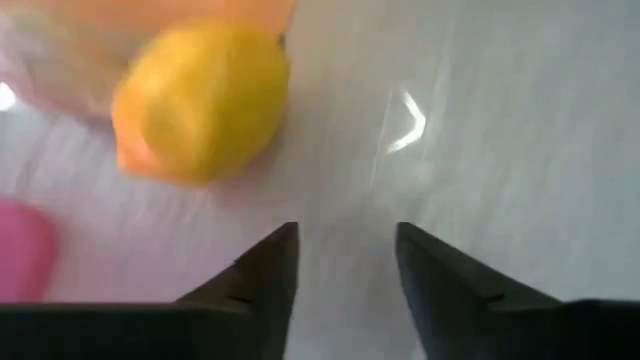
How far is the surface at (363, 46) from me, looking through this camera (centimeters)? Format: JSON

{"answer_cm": 14.0}

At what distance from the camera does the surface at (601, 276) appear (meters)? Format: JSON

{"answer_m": 0.116}

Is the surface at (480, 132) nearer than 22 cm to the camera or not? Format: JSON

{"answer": true}

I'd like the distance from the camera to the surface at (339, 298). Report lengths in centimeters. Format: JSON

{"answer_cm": 12.3}

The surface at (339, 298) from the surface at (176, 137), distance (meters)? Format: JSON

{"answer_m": 0.081}

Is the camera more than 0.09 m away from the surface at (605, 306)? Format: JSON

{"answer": false}

